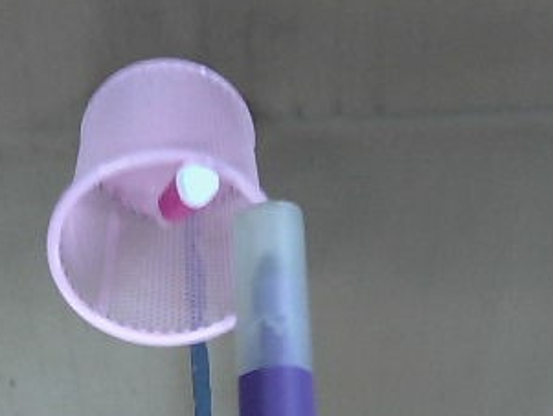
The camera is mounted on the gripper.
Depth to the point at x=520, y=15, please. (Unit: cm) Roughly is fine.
39 cm

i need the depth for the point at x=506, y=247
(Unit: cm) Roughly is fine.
46 cm

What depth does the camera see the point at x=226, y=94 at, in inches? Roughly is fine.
15 in

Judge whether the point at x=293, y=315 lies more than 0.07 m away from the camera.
yes

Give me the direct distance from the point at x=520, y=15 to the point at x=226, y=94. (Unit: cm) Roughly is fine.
14 cm

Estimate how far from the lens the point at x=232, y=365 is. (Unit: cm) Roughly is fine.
48 cm

